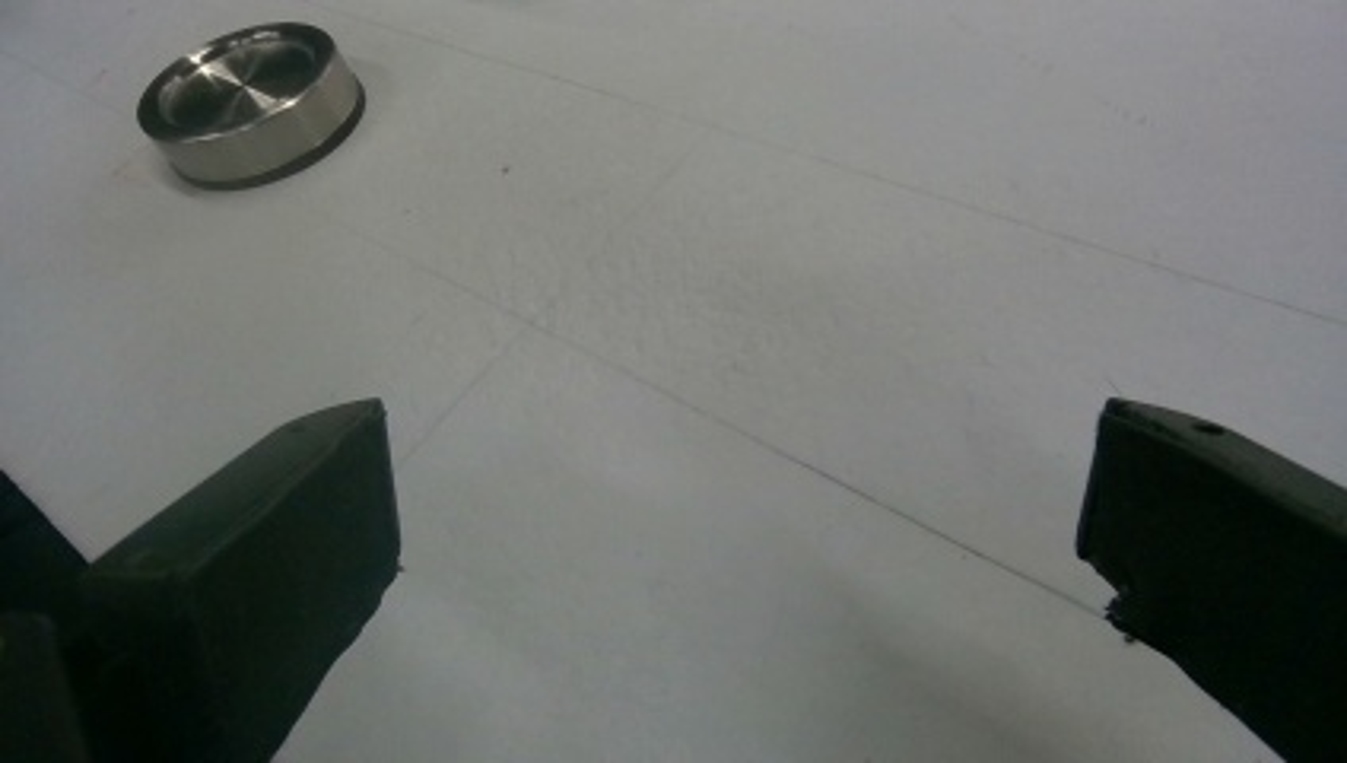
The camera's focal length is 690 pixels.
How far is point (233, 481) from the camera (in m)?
0.068
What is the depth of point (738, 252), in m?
0.192
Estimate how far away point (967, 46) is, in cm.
23.2
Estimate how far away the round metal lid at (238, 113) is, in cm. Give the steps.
Physical size: about 6.6 cm
Endpoints: (166, 154), (341, 57)
Size in the image = sqrt((341 - 166)^2 + (154 - 57)^2) = 200 px
Distance from the camera = focal length * physical size / size in the image = 690 * 6.6 / 200 = 22.8 cm
